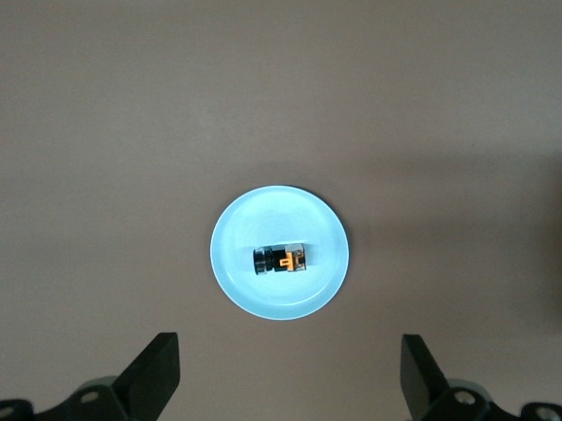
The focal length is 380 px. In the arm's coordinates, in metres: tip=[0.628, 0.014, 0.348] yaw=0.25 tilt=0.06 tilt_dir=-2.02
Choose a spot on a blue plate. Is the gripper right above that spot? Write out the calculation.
Blue plate: pixel (275, 215)
Spot straight below the gripper: (316, 225)
Gap right in the picture ≈ -0.055 m
Gap up in the picture ≈ 0.013 m
Picture right, in the arm's axes = (cos(yaw), sin(yaw)) = (cos(0.25), sin(0.25)) = (0.969, 0.247)
Picture up, in the arm's axes = (-sin(yaw), cos(yaw)) = (-0.247, 0.969)
Move = gap right × picture right + gap up × picture up = -0.055 × (0.969, 0.247) + 0.013 × (-0.247, 0.969) = (-0.057, -0.001) m
New position = tip + move = (0.628, 0.014) + (-0.057, -0.001) = (0.571, 0.013) m
Length of the move = √((-0.057)² + (-0.001)²) = 0.057 m
Lined up (within 0.02 m)? 0.057 ≥ 0.02, so no
